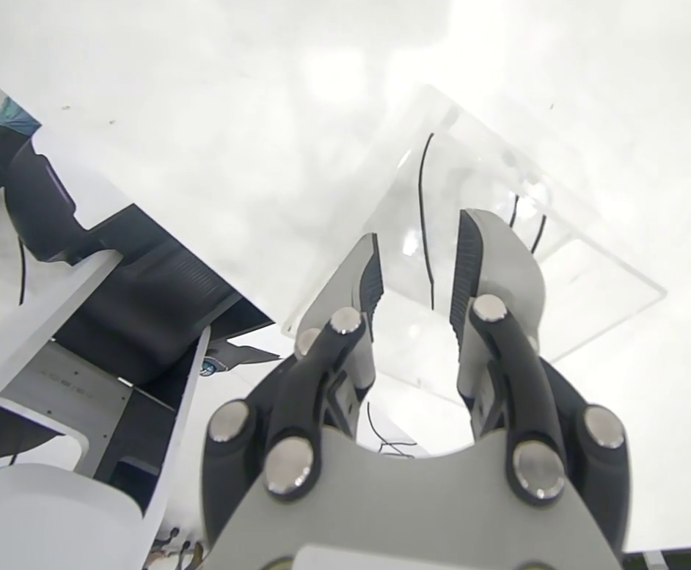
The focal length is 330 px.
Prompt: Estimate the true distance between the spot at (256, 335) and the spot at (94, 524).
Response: 16.1 inches or so.

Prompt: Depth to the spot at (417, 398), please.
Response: Depth: 9.2 inches.

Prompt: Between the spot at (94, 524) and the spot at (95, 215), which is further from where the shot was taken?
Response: It would be the spot at (95, 215).

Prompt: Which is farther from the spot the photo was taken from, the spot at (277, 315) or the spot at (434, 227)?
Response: The spot at (277, 315) is the more distant one.

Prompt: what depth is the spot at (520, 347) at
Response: Its depth is about 2.9 inches.

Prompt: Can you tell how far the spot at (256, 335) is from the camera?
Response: Depth: 29.9 inches.

